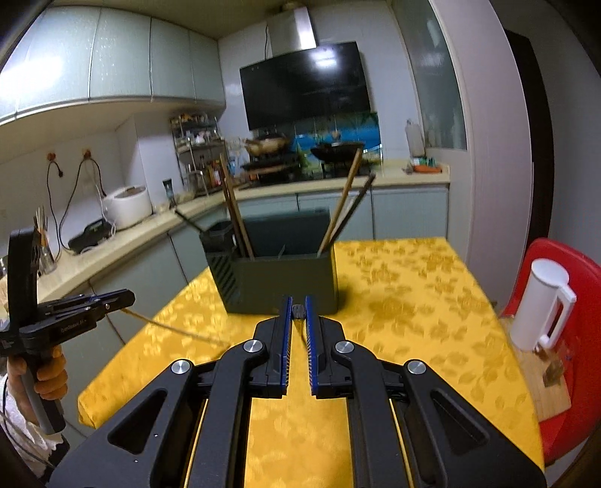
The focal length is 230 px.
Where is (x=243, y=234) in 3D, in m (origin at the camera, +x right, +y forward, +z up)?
(-0.092, 0.377, 0.020)

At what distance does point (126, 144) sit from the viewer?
1059 mm

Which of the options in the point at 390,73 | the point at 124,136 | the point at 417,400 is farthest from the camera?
the point at 390,73

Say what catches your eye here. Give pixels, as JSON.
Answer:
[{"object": "dark chopstick", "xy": [299, 311]}]

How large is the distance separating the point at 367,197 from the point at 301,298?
807 millimetres

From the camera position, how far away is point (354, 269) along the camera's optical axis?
19.61 inches

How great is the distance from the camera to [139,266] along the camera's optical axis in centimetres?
73.7

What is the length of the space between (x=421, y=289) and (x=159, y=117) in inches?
65.02

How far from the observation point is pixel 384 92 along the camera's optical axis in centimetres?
122.4

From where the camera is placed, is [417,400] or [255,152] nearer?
[417,400]

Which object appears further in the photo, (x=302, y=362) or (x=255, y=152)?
(x=255, y=152)

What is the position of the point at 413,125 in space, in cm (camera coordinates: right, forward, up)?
(72.2, 117.7, 76.2)

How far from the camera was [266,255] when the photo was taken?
0.397m

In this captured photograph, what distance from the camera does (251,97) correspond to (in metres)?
1.365

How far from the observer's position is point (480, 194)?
0.629 m

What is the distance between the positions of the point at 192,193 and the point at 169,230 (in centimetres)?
56.3

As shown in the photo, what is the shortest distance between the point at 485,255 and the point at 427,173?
465 mm

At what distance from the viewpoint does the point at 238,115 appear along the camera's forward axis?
1.568 metres
